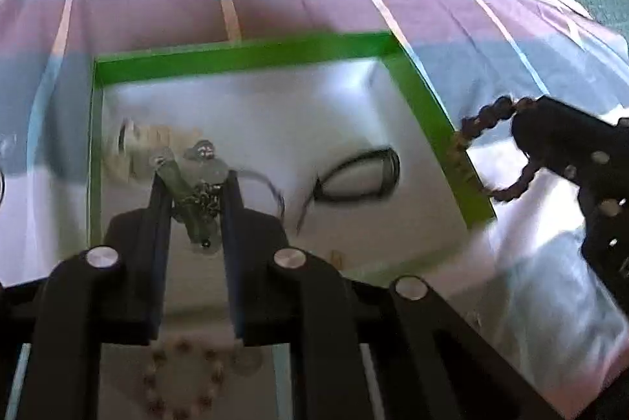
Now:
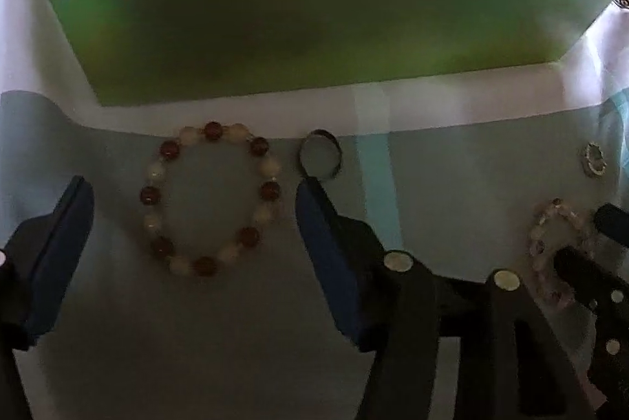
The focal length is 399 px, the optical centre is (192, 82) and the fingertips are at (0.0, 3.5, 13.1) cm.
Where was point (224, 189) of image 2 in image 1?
[191, 376]
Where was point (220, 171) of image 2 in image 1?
[188, 367]
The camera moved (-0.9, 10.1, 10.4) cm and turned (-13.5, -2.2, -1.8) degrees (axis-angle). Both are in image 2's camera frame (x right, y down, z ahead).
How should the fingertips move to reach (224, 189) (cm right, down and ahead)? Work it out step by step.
Match in image 1: (191, 376)
Lens distortion: too large to triangulate
Depth by eye ≈ 14.8 cm
Right of the camera = (x - centre x) * depth / focal length = (224 - 192) * 14.8 / 399 = 1.2 cm
Down from the camera = (y - centre y) * depth / focal length = (189 - 82) * 14.8 / 399 = 4.0 cm
Offset = (right, down, depth) - fingertips = (1.2, 4.0, 14.8) - (0.0, 3.5, 13.1) = (1.2, 0.5, 1.7) cm
Would closing now pinch that exact spot? no
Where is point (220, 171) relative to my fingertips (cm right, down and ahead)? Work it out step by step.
Match in image 1: (188, 367)
Lens distortion: too large to triangulate
Depth by eye ≈ 15.2 cm
Right of the camera = (x - centre x) * depth / focal length = (220 - 192) * 15.2 / 399 = 1.1 cm
Down from the camera = (y - centre y) * depth / focal length = (171 - 82) * 15.2 / 399 = 3.4 cm
Offset = (right, down, depth) - fingertips = (1.1, 3.4, 15.2) - (0.0, 3.5, 13.1) = (1.1, -0.1, 2.1) cm
Would closing now pinch that exact spot? no
